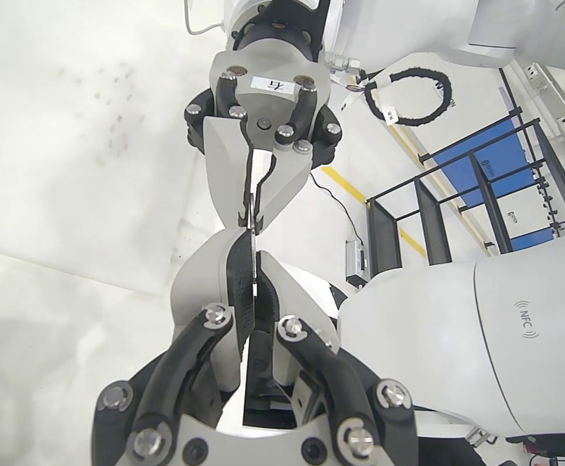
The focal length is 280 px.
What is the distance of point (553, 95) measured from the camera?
3558 mm

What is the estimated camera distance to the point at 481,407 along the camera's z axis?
302 millimetres

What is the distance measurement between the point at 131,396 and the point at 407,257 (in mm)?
2864

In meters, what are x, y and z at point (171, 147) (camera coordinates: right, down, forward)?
(-0.112, -0.087, 0.286)

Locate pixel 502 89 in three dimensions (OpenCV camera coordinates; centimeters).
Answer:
(254.8, -166.2, 341.0)

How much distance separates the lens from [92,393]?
0.166 meters

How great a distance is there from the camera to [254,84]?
0.544ft

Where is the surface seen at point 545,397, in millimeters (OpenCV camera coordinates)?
(269, 166, 270)

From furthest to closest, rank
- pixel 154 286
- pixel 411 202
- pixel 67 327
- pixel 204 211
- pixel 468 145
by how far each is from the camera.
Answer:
pixel 468 145 > pixel 411 202 > pixel 204 211 > pixel 154 286 > pixel 67 327

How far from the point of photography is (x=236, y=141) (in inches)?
5.26

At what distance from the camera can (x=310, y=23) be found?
0.194m

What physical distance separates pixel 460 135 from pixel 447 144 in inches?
7.29

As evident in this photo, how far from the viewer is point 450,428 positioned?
13.43 inches

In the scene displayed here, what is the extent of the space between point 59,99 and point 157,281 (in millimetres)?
165

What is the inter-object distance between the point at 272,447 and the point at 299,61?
20.0cm

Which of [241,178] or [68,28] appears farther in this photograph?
[68,28]

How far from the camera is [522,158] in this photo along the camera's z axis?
142.36 inches

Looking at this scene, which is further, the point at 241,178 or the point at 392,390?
the point at 241,178

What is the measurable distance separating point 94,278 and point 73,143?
10.9cm

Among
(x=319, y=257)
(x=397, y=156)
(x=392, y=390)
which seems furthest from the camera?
(x=397, y=156)

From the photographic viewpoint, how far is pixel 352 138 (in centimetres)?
270.0

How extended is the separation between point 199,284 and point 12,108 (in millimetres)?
217

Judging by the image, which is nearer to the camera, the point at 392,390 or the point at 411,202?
the point at 392,390
